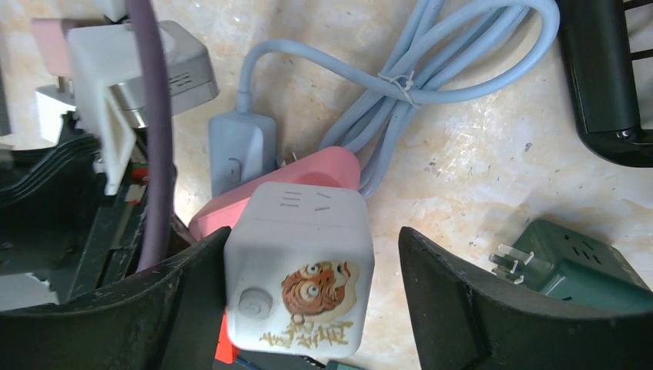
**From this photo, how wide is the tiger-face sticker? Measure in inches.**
Somewhere near 1.0 inches.

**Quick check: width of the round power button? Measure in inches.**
Best guess: 0.4 inches.

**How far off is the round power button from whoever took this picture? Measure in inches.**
I'd estimate 4.6 inches.

